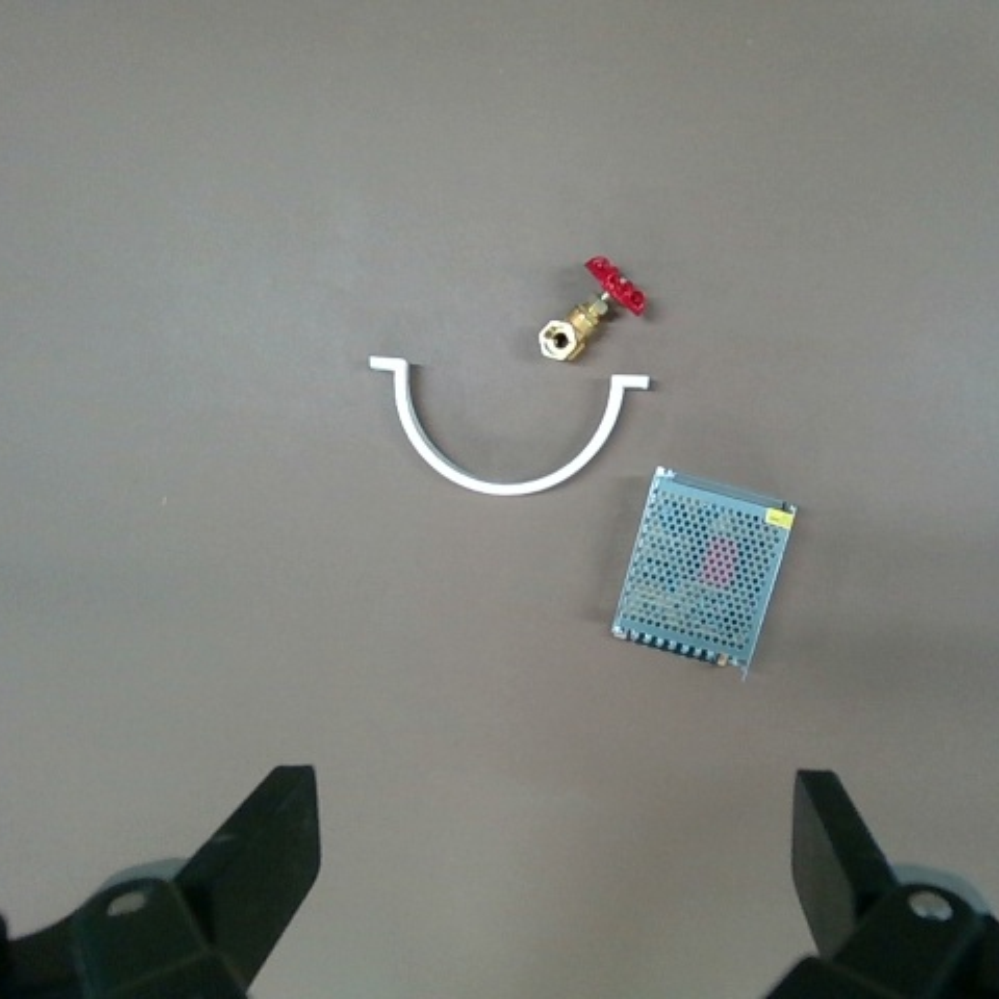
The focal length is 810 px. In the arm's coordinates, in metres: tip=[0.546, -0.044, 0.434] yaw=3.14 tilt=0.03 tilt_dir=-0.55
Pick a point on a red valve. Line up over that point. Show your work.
Red valve: at (621, 290)
Where the gripper would land: (606, 547)
Error right in the image ~ 0.015 m
Error up in the image ~ 0.180 m
Image right, in the arm's axes = (cos(yaw), sin(yaw)) = (cos(3.14), sin(3.14)) = (-1.000, 0.002)
Image up, in the arm's axes = (-sin(yaw), cos(yaw)) = (-0.002, -1.000)
Move = error right * image right + error up * image up = 0.015 * (-1.000, 0.002) + 0.180 * (-0.002, -1.000) = (-0.015, -0.180) m
New position = tip + move = (0.546, -0.044) + (-0.015, -0.180) = (0.531, -0.224) m
Distance to move = sqrt((-0.015)**2 + (-0.180)**2) = 0.181 m
Already lined up (within 0.02 m)? 0.181 >= 0.02, so no
